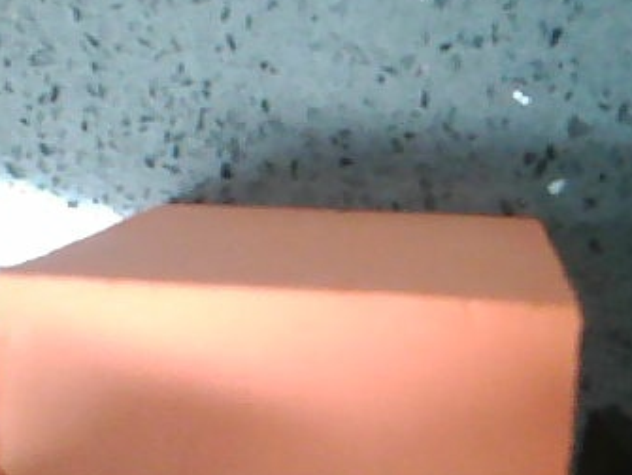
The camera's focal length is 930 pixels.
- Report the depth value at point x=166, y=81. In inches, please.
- Looks like 6.1 inches.
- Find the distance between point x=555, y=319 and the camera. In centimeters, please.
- It's 9.0 centimeters away.
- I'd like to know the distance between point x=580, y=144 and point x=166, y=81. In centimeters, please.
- The distance is about 6.7 centimeters.
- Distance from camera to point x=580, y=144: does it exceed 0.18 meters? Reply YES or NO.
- NO
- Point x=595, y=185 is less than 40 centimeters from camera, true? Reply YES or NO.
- YES
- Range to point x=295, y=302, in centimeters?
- I'd estimate 9.3 centimeters.
